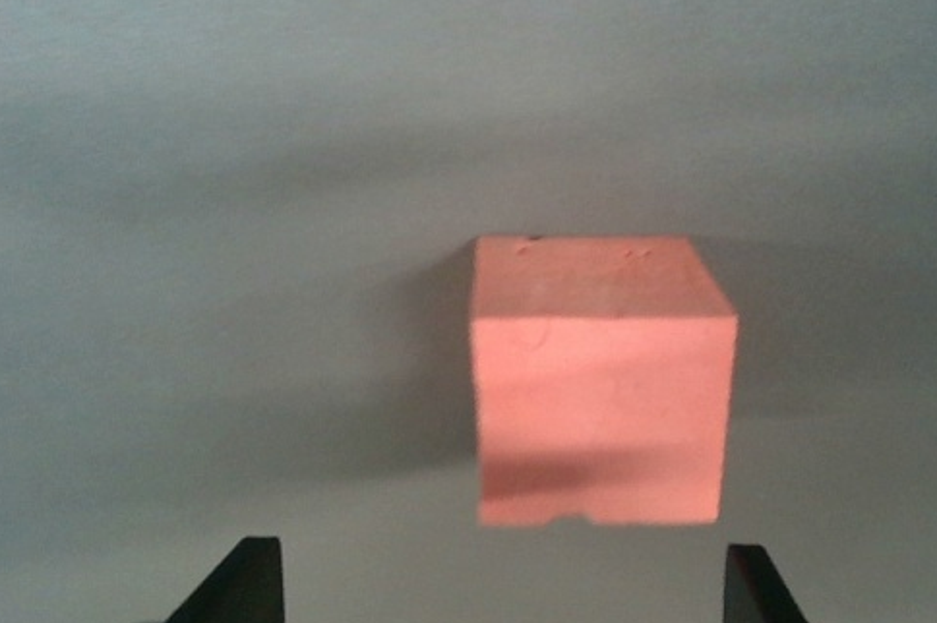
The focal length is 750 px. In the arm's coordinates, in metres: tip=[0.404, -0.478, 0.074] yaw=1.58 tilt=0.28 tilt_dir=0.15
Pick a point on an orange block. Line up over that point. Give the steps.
Orange block: pixel (604, 337)
Spot straight below the gripper: (506, 517)
Gap right in the picture ≈ 0.023 m
Gap up in the picture ≈ 0.048 m
Picture right, in the arm's axes = (cos(yaw), sin(yaw)) = (cos(1.58), sin(1.58)) = (-0.009, 1.000)
Picture up, in the arm's axes = (-sin(yaw), cos(yaw)) = (-1.000, -0.009)
Move = gap right * picture right + gap up * picture up = 0.023 * (-0.009, 1.000) + 0.048 * (-1.000, -0.009) = (-0.048, 0.023) m
Target = tip + move = (0.404, -0.478) + (-0.048, 0.023) = (0.356, -0.455) m
Distance to move = sqrt((-0.048)^2 + 0.023^2) = 0.053 m
Lined up already (within 0.02 m)? 0.053 >= 0.02, so no
